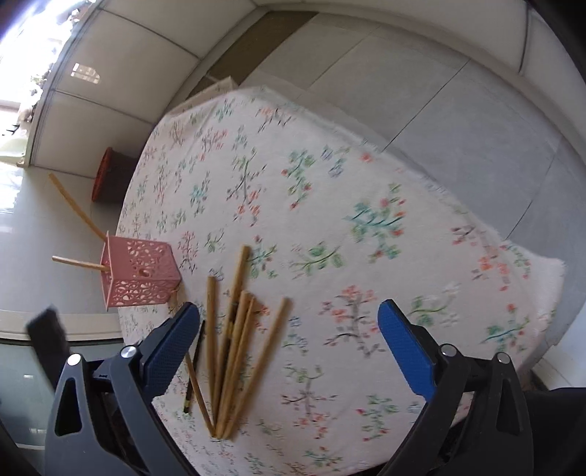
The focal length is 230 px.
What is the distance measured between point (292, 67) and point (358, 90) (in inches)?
10.60

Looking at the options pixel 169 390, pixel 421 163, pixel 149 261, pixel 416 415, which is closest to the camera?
pixel 416 415

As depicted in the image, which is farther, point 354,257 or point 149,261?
point 149,261

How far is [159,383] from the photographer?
66 mm

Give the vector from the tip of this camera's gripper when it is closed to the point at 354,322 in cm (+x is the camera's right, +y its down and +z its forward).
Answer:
(4.7, 2.3, 2.6)

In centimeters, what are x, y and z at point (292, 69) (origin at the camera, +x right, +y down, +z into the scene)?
(1.0, -54.2, 55.8)

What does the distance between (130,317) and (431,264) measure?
552 millimetres

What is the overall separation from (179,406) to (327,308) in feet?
1.118

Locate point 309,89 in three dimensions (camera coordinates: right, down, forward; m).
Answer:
(0.055, -0.418, 0.518)

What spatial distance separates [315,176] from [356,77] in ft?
1.544

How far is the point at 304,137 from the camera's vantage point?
0.194 m

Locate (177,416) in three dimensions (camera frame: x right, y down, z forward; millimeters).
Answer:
(-205, 319, 283)

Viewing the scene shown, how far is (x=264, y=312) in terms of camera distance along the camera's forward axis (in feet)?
0.654

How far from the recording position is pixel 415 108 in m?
0.368

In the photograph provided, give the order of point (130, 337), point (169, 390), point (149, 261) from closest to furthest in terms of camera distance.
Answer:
1. point (149, 261)
2. point (169, 390)
3. point (130, 337)

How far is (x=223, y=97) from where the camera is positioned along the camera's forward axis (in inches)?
10.90

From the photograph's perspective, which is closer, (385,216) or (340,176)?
(385,216)

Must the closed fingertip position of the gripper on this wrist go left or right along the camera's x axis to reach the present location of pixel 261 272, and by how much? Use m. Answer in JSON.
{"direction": "left", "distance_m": 0.026}

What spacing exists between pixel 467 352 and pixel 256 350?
0.184 metres

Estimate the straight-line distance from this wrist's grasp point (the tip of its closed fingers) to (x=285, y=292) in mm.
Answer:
61

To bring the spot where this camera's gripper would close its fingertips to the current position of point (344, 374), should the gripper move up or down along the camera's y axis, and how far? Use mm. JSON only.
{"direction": "down", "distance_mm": 68}

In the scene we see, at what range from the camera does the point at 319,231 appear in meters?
0.178

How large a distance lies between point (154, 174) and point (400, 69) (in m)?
0.604

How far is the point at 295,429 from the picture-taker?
16.7 centimetres

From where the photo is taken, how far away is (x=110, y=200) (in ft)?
2.549

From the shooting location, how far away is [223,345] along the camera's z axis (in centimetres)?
22.1

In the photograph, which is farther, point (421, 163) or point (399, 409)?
point (421, 163)
